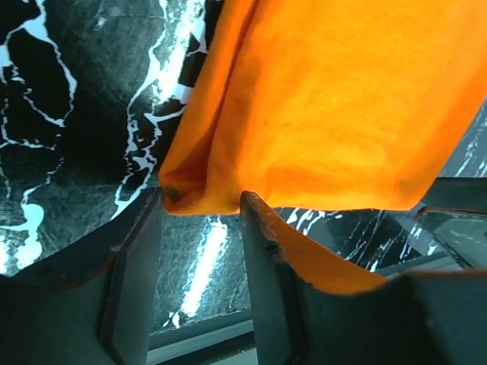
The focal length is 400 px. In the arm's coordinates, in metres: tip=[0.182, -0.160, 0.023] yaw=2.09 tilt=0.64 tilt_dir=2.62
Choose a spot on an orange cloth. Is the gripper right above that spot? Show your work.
Orange cloth: at (376, 13)
Going straight down, the gripper lands at: (201, 197)
Error right in the picture ≈ 0.084 m
Error up in the picture ≈ 0.056 m
Picture right, in the arm's axes = (cos(yaw), sin(yaw)) = (cos(2.09), sin(2.09)) = (-0.496, 0.868)
Picture up, in the arm's axes = (-sin(yaw), cos(yaw)) = (-0.868, -0.496)
Move = error right × picture right + error up × picture up = 0.084 × (-0.496, 0.868) + 0.056 × (-0.868, -0.496) = (-0.090, 0.045) m
Target = tip + move = (0.182, -0.160) + (-0.090, 0.045) = (0.092, -0.115) m
Distance to move = √((-0.090)² + 0.045²) = 0.101 m
Lined up (within 0.02 m)? 0.101 ≥ 0.02, so no
